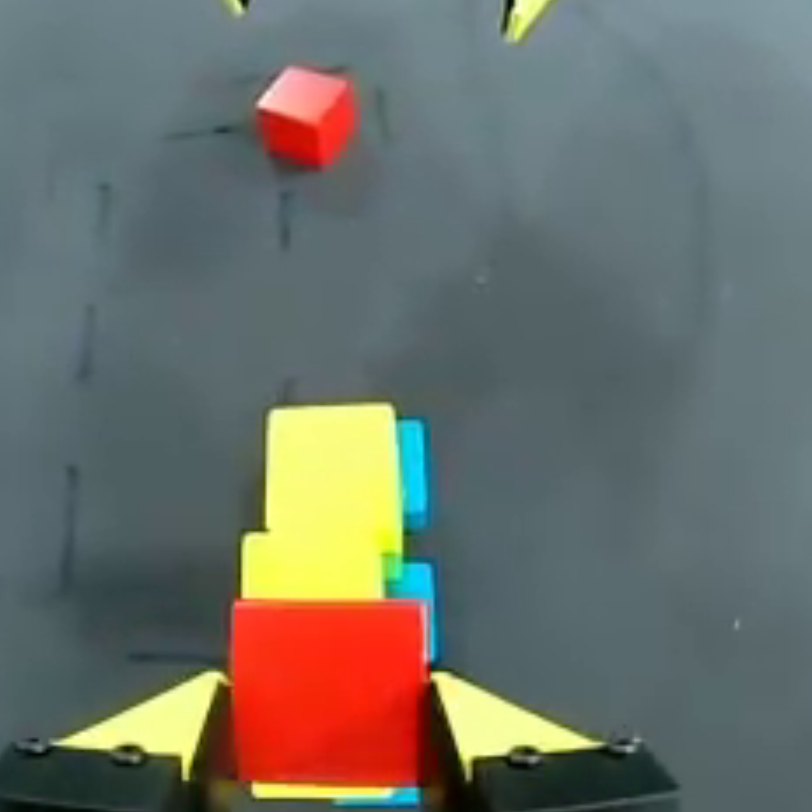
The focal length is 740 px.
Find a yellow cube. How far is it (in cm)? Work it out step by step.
Location: (285, 565)
Edge pixels: (243, 565), (383, 565)
Span in the image = 383 - 243 = 140 px
Actual span ~ 3.2 cm
Distance = focal length * actual span / span in the image = 740 * 3.2 / 140 = 16.9 cm
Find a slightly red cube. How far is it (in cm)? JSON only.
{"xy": [309, 117], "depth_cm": 29.0}
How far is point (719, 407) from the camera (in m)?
0.255
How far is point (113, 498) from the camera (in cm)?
26.8
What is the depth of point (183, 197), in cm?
31.8
